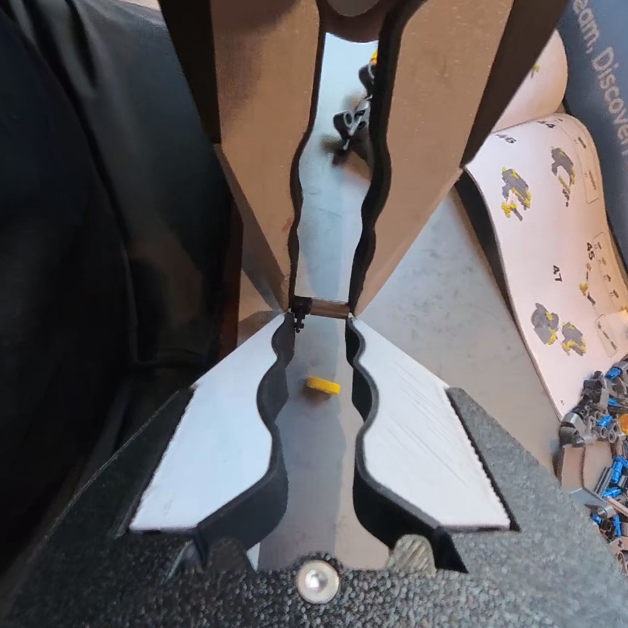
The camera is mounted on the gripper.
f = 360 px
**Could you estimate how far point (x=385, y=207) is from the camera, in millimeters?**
Close to 115 mm.

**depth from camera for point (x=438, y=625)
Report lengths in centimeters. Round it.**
About 4 cm from the camera.

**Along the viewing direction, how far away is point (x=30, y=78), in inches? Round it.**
Roughly 6 in from the viewpoint.

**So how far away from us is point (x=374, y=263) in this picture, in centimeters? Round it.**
The depth is 13 cm.

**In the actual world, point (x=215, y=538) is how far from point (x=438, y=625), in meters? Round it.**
Best guess: 0.04 m.

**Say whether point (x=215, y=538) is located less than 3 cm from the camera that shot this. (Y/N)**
N

